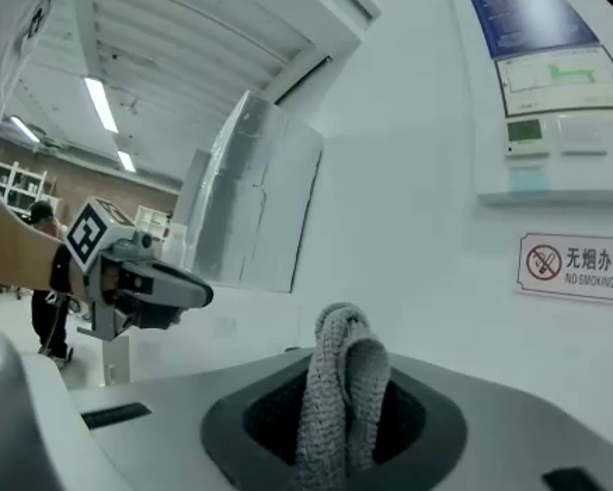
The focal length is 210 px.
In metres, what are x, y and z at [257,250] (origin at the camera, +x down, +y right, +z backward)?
(0.017, -0.168, -0.724)

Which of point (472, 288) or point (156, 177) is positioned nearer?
point (472, 288)

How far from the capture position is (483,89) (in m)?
0.321

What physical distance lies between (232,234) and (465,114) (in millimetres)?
764

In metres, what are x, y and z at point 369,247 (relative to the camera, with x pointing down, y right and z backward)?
(0.007, 0.173, -0.561)

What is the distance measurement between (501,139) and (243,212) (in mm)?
726

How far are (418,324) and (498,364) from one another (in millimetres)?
182

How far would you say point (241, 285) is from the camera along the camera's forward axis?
2.294ft

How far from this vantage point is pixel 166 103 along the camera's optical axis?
6.599 feet

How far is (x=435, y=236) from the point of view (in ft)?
1.378

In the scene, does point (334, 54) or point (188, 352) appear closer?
point (188, 352)

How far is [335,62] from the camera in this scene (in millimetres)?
1025

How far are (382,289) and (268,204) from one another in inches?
18.67

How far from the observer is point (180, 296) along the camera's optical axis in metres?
0.218

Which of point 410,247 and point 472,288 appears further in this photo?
point 410,247

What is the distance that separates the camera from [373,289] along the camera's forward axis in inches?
20.51

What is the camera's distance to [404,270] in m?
0.465
